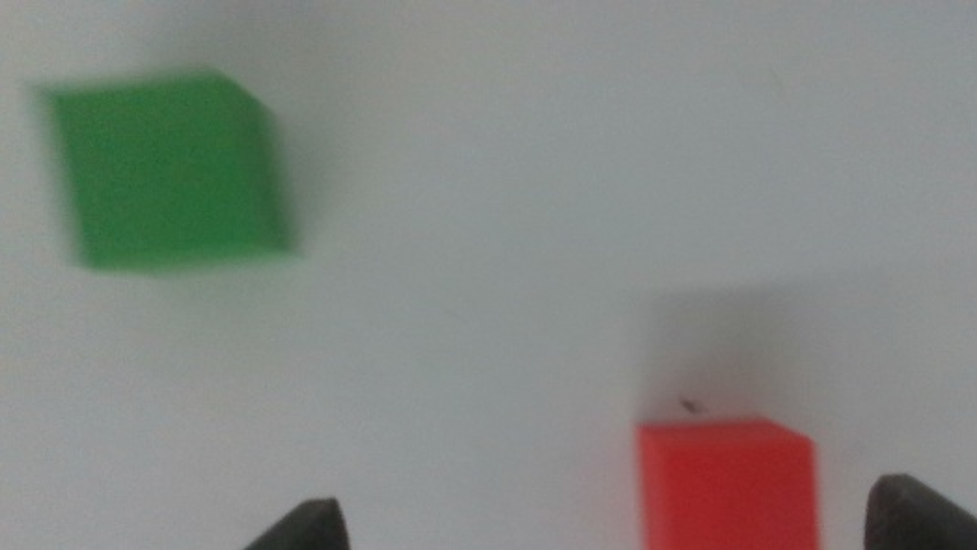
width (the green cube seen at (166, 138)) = 5.8 centimetres.
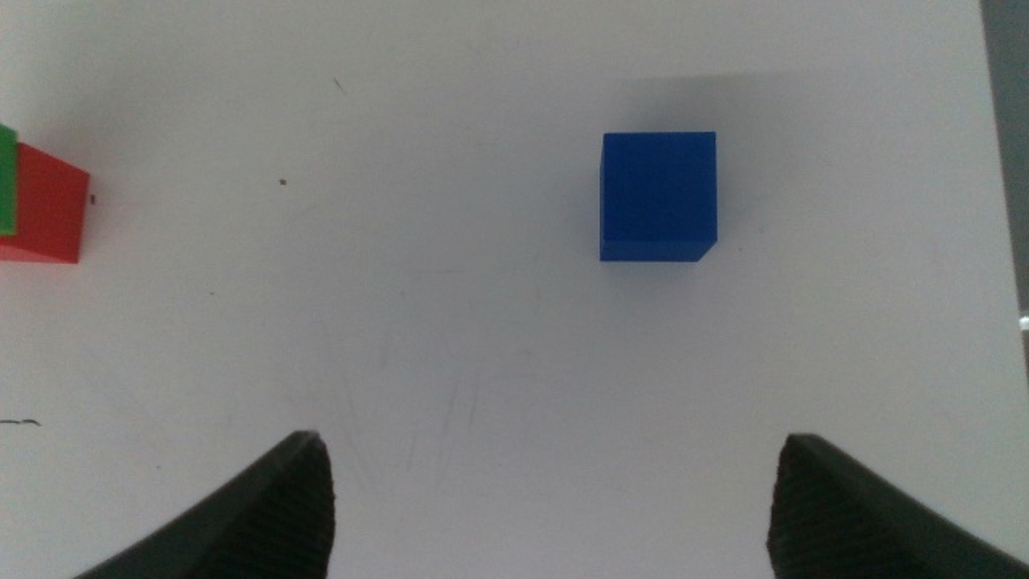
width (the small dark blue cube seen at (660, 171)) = 4.7 centimetres.
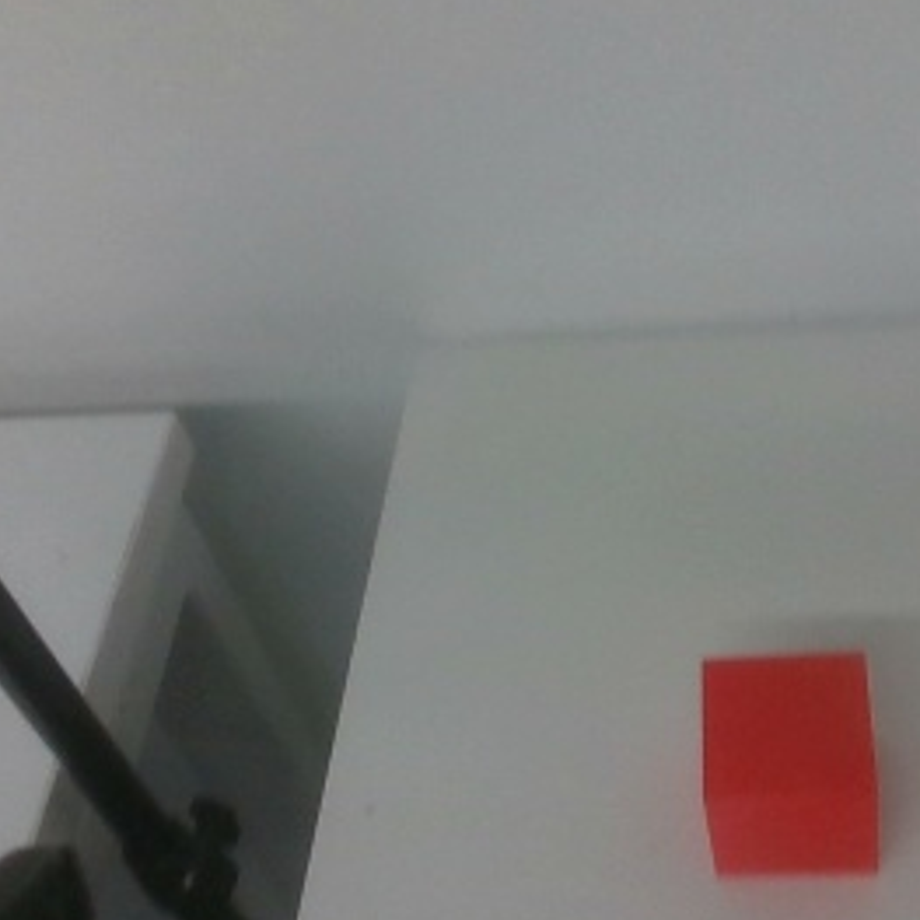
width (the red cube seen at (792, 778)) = 4.7 centimetres.
